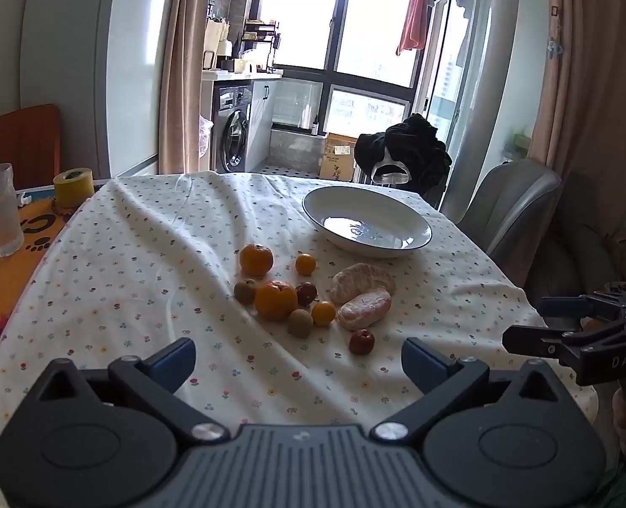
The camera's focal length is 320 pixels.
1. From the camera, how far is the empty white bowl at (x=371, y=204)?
It's 55.0 cm away.
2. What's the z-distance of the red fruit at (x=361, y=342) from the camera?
It's roughly 28.5 cm from the lens.
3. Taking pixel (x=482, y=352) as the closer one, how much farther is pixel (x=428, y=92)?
Around 195.2 cm, I think.
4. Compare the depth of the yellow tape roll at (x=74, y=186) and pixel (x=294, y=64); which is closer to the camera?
The yellow tape roll at (x=74, y=186) is in front.
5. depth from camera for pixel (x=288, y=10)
The depth is 227.8 cm.
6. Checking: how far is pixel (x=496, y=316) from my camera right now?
The depth is 37.4 cm.
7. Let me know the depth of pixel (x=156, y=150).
I'd estimate 114.7 cm.
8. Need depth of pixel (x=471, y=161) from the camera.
Its depth is about 129.5 cm.
